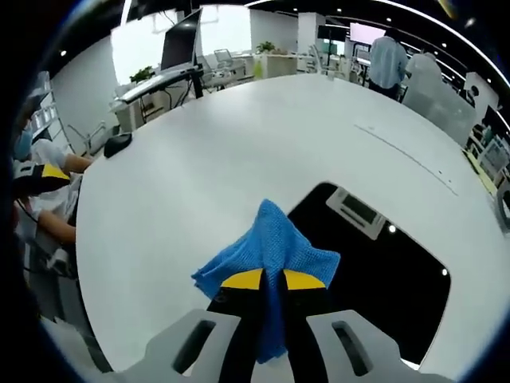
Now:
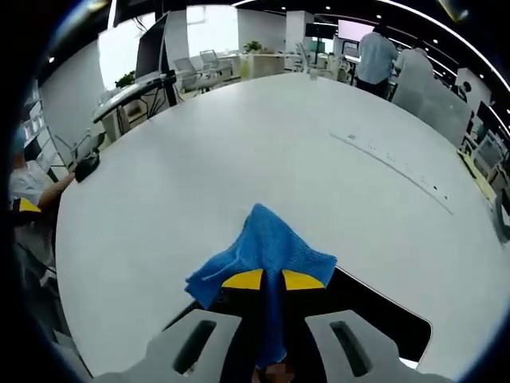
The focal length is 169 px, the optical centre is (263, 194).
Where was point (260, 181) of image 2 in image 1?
[305, 153]
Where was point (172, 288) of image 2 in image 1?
[236, 232]
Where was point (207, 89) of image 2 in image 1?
[222, 87]
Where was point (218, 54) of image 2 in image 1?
[232, 53]
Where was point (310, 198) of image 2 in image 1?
[344, 166]
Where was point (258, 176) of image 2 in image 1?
[302, 149]
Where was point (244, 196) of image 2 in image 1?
[293, 162]
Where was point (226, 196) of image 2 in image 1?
[279, 161]
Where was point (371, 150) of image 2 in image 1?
[386, 139]
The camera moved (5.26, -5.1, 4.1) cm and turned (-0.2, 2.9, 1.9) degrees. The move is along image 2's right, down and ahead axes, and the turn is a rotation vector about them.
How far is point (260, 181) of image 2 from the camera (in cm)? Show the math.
Same point in image 1: (305, 153)
Lens distortion: small
Corrected for the turn = (305, 153) rotated by (0.2, -2.9, -1.9) degrees = (295, 152)
Parallax in x = 295 - 260 = 35 px
Pixels from centre = 295 - 263 = 32 px
Depth = (focal length * move right - pixels from centre * move ahead) / parallax = (169 * 5.26 - 32 * 4.1) / 35 = (888.94 - 131.2) / 35 = 757.74 / 35 = 21.6 cm
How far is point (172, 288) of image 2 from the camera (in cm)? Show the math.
Same point in image 1: (236, 232)
Lens distortion: too large to triangulate
Depth ~ 12.7 cm
